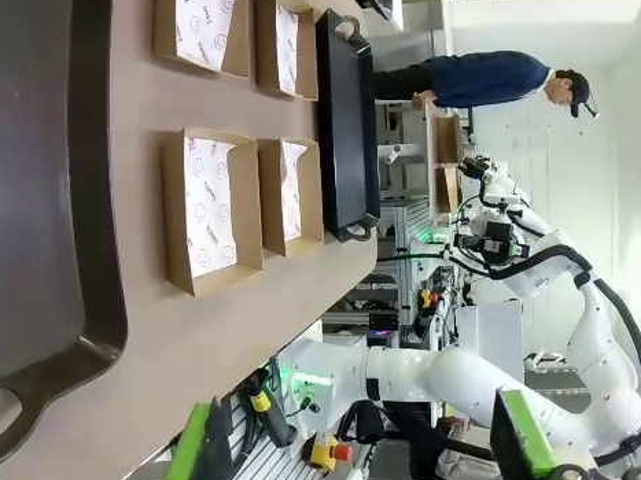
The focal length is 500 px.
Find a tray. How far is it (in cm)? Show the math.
Location: (345, 63)
Edge pixels: (341, 16), (353, 238)
Span in the image = √((353 − 341)² + (238 − 16)²) = 222 px
Real span ≈ 40.5 cm
Distance from the camera = focal length × real span ÷ span in the image = 500 × 40.5 ÷ 222 = 91.2 cm
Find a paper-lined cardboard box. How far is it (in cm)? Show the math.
Location: (308, 228)
Edge pixels: (288, 137), (294, 255)
Span in the image = √((294 − 288)² + (255 − 137)²) = 118 px
Real span ≈ 15.8 cm
Distance from the camera = focal length × real span ÷ span in the image = 500 × 15.8 ÷ 118 = 66.9 cm
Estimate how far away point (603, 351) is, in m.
0.876
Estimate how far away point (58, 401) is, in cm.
28.3
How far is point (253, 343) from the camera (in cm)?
57.6
